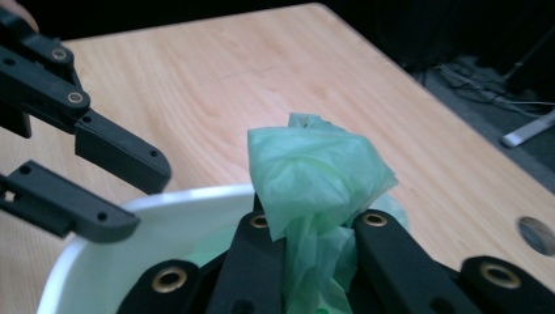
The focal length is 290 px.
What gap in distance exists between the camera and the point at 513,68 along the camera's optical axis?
5.688 ft

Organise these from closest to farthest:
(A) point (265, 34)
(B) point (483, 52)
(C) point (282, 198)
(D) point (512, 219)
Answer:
(C) point (282, 198)
(D) point (512, 219)
(A) point (265, 34)
(B) point (483, 52)

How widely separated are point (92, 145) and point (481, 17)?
2034 mm

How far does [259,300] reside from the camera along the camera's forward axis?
1.94 inches

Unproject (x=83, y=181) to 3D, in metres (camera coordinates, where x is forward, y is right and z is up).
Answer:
(0.288, -0.197, -0.025)

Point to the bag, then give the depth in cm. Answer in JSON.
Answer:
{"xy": [320, 170], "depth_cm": 8.0}

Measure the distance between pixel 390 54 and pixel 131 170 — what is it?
1707 millimetres

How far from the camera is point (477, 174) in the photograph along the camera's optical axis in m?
0.381

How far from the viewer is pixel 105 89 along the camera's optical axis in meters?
0.365

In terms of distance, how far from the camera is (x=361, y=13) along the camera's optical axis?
1.468 meters

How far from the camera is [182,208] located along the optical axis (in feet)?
0.366

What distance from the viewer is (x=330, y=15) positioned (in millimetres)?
585

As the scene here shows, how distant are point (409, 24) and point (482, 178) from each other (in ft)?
4.290

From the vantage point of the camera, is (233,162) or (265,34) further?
(265,34)

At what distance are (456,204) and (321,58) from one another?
0.303 m

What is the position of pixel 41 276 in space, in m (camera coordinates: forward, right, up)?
(0.233, -0.194, -0.099)

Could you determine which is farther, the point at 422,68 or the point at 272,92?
the point at 422,68

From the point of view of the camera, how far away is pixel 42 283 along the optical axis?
0.231 m
